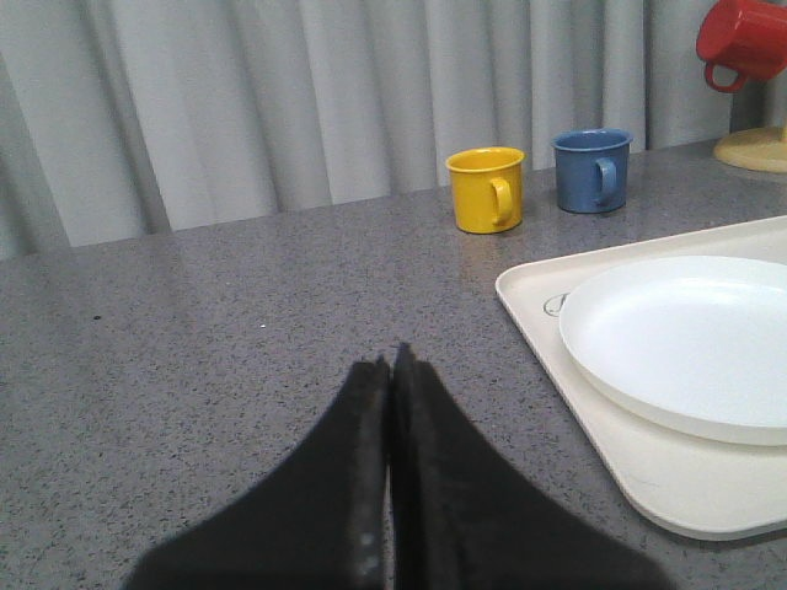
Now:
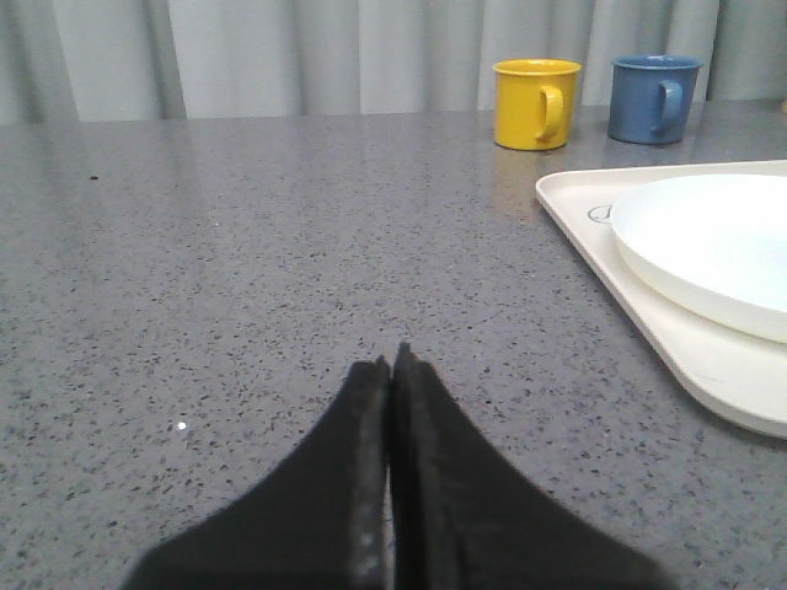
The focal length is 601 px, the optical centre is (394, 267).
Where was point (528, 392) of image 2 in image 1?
hidden
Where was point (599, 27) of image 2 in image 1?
[539, 101]
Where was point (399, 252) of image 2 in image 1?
hidden
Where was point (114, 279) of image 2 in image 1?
[135, 436]
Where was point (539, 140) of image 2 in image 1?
[496, 225]
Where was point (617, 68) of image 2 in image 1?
[557, 150]
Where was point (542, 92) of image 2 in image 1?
[492, 185]
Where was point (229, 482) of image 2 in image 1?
out of view
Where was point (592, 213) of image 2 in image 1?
[547, 306]
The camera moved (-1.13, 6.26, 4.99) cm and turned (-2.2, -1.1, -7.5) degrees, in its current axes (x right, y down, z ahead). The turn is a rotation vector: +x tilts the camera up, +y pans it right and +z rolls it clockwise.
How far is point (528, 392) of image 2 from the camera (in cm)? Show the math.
Match in image 1: hidden, so can't triangulate
Estimated depth ≈ 23.6 cm
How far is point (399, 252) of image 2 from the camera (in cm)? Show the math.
Match in image 1: hidden, so can't triangulate
Estimated depth ≈ 35.5 cm
